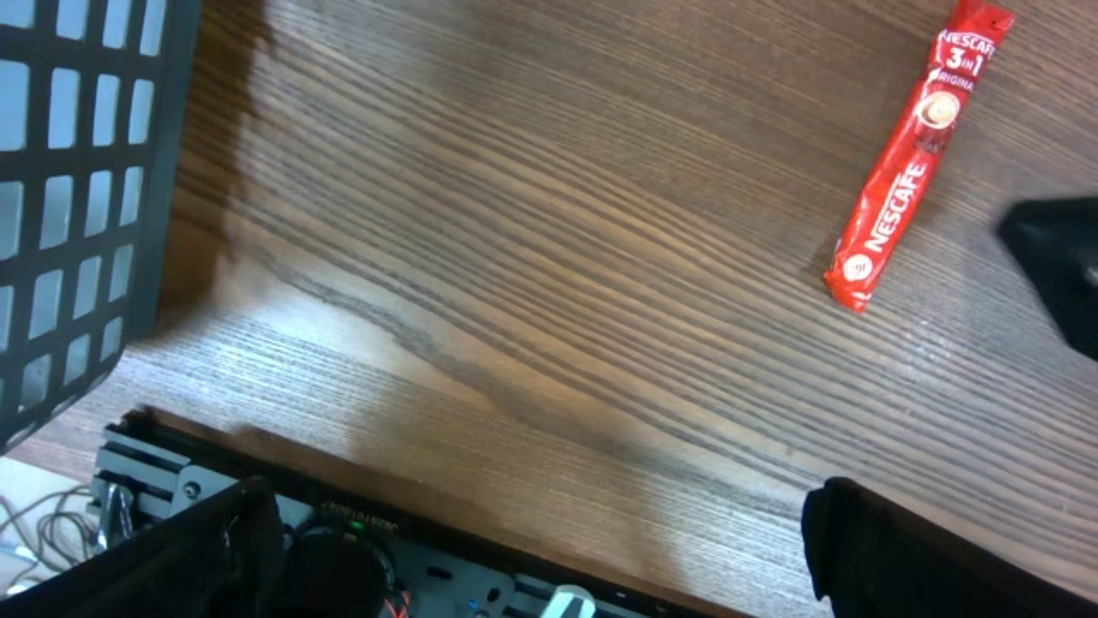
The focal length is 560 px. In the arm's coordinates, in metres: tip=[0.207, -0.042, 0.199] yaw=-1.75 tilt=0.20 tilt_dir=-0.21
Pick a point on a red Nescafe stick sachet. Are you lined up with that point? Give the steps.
Red Nescafe stick sachet: pixel (978, 26)
Going straight down, the gripper lands at: (547, 271)
Offset right in the image ≈ 0.203 m
Offset up in the image ≈ 0.121 m
Image right, in the arm's axes = (cos(yaw), sin(yaw)) = (cos(-1.75), sin(-1.75)) = (-0.178, -0.984)
Image up, in the arm's axes = (-sin(yaw), cos(yaw)) = (0.984, -0.178)
Move = offset right × image right + offset up × image up = 0.203 × (-0.178, -0.984) + 0.121 × (0.984, -0.178) = (0.083, -0.221) m
New position = tip + move = (0.207, -0.042) + (0.083, -0.221) = (0.290, -0.263) m
Distance to move = √(0.083² + (-0.221)²) = 0.236 m
Lined up (within 0.02 m)? 0.236 ≥ 0.02, so no
